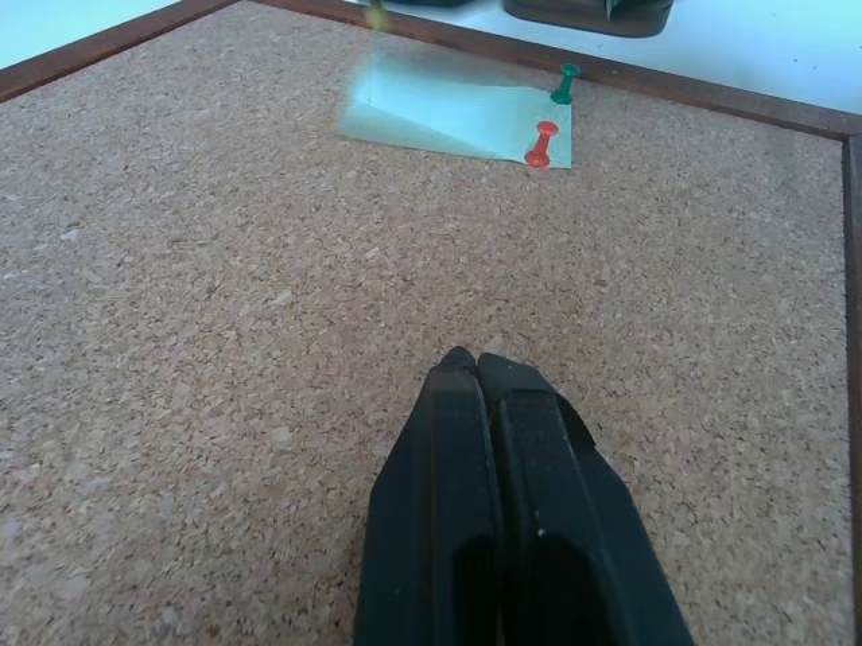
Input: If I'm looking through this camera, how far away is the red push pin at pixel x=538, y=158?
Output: 165 millimetres.
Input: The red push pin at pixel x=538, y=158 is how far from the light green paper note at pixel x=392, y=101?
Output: 59 millimetres.
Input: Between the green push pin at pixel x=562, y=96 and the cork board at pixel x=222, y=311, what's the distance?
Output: 142 millimetres.
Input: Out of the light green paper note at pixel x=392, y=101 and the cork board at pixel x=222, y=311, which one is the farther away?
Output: The light green paper note.
